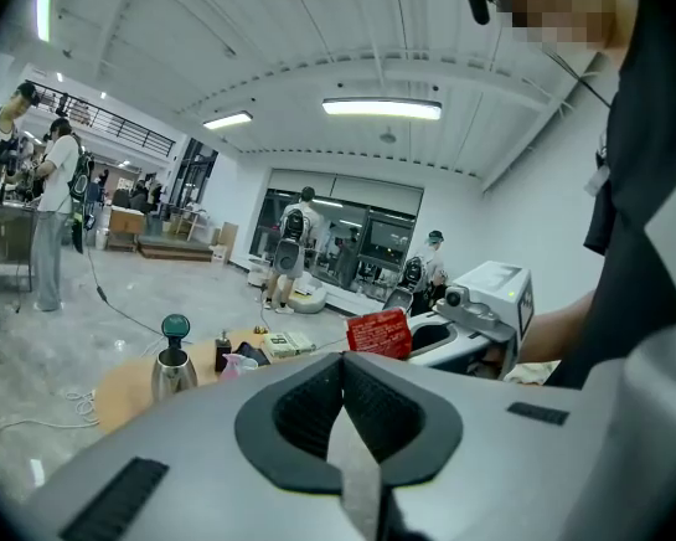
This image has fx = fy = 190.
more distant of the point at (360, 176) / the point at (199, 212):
The point at (199, 212).
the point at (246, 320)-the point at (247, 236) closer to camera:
The point at (246, 320).
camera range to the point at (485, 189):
2.35 m.
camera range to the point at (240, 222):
4.07 m.
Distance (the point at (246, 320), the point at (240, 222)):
2.90 m.
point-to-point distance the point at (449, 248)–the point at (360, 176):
2.04 m.
